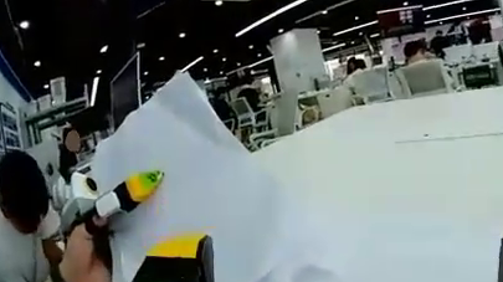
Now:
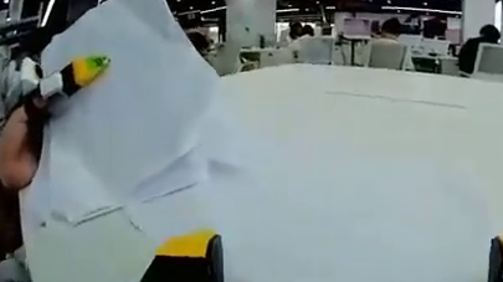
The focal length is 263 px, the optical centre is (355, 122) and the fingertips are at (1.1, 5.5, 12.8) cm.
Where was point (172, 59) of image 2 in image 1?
[227, 162]
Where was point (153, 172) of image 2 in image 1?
out of view
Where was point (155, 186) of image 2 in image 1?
out of view
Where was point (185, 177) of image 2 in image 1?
out of view
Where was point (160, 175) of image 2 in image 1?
out of view
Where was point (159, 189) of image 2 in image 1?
out of view
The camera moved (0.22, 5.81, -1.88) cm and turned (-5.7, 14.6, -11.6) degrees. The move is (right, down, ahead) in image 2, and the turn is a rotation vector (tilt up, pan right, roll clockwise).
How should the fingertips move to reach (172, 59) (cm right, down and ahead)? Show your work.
Match in image 1: (227, 162)
Lens distortion: too large to triangulate
Depth ≈ 22.1 cm
Right of the camera ≈ -19.3 cm
Down from the camera ≈ -6.7 cm
Offset = (right, down, depth) - fingertips = (-19.3, -6.7, 22.1) - (1.1, 5.5, 12.8) = (-20.4, -12.2, 9.3) cm
Between the fingers? no
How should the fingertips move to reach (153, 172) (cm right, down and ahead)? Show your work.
Match in image 1: out of view, so can't triangulate
Depth ≈ 15.8 cm
Right of the camera ≈ -15.9 cm
Down from the camera ≈ 3.9 cm
Offset = (right, down, depth) - fingertips = (-15.9, 3.9, 15.8) - (1.1, 5.5, 12.8) = (-17.0, -1.6, 3.0) cm
Between the fingers? no
